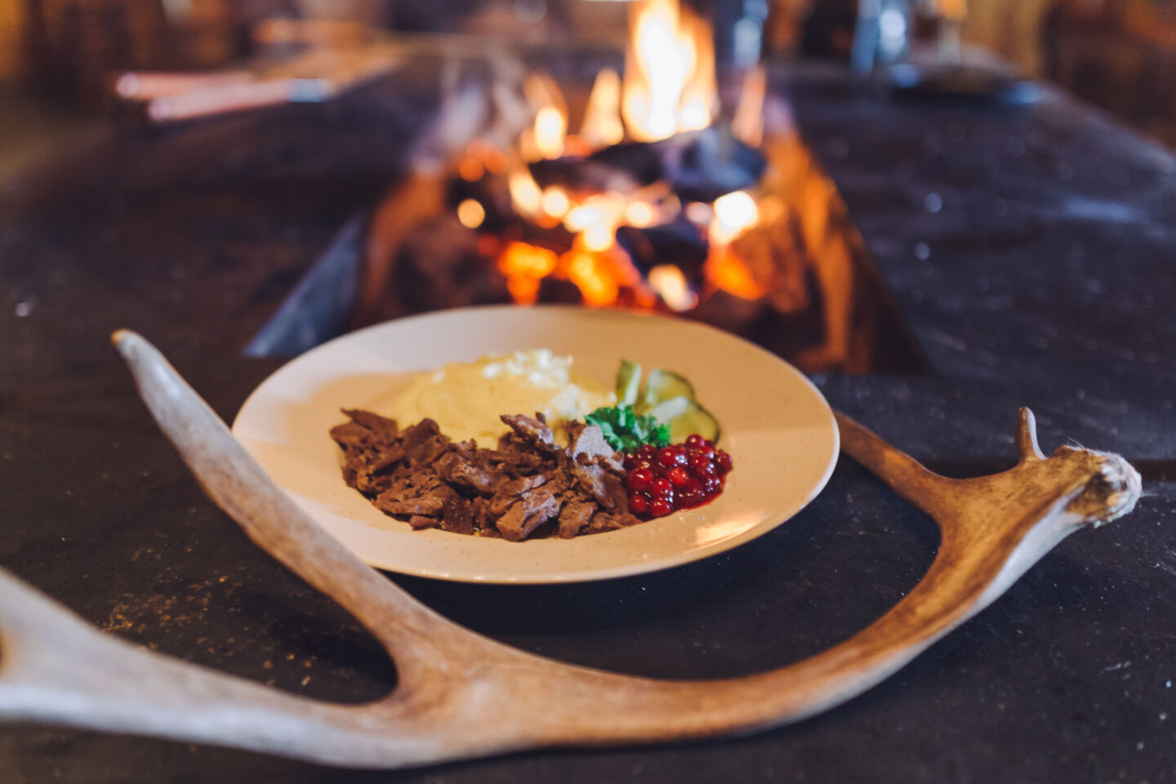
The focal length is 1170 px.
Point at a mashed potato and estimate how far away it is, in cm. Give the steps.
Pixel: (500, 395)
Endpoints: (394, 404), (615, 395)
Size in the image = sqrt((615 - 394)**2 + (404 - 395)**2) = 221 px
Real size ~ 10.7 cm
Depth = focal length * real size / size in the image = 1170 * 10.7 / 221 = 56.6 cm
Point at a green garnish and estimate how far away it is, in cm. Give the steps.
Pixel: (628, 428)
Endpoints: (585, 416), (668, 438)
Size in the image = sqrt((668 - 585)**2 + (438 - 416)**2) = 86 px
Real size ~ 4.0 cm
Depth = focal length * real size / size in the image = 1170 * 4.0 / 86 = 54.4 cm
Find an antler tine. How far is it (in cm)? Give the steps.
Pixel: (283, 518)
Endpoints: (114, 345), (435, 662)
Size in the image = sqrt((435 - 114)**2 + (662 - 345)**2) = 451 px
Real size ~ 16.7 cm
Depth = focal length * real size / size in the image = 1170 * 16.7 / 451 = 43.3 cm
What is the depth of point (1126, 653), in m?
0.46
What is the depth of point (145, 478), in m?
0.56
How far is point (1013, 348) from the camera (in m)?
0.71
